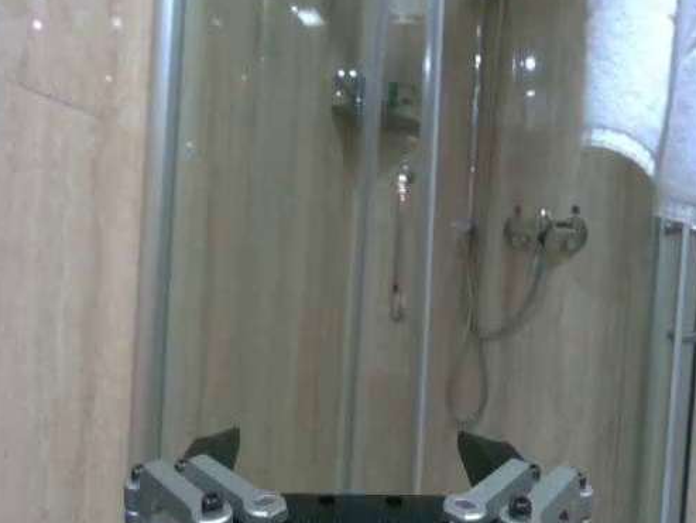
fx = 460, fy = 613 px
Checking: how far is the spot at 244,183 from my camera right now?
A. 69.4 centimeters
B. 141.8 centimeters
A
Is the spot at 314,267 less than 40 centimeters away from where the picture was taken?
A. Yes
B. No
B
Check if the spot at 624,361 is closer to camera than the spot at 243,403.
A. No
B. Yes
A
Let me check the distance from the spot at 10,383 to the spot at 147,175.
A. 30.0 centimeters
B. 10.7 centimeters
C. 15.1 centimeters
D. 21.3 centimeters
A
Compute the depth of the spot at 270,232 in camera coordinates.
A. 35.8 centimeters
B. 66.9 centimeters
B
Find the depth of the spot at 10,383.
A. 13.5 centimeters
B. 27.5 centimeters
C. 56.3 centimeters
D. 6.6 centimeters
C
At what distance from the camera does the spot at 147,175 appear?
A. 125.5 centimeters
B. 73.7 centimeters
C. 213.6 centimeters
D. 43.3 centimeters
B
